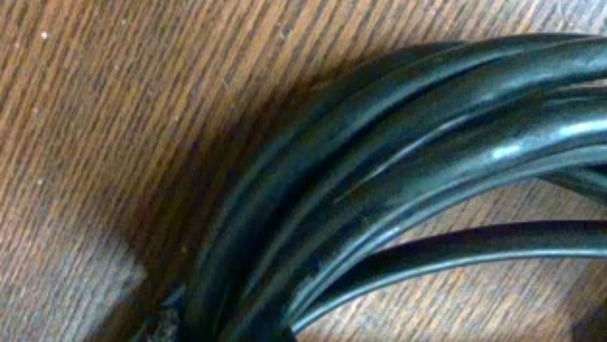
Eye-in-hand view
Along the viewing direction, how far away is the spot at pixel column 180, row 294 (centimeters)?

9.7

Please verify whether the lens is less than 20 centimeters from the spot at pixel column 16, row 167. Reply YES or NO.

YES

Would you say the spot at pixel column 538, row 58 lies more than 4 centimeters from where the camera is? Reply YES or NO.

YES

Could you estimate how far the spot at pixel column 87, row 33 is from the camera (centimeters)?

8.7

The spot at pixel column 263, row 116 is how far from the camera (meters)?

0.099

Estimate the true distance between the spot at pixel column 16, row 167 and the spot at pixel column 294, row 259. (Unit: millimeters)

45

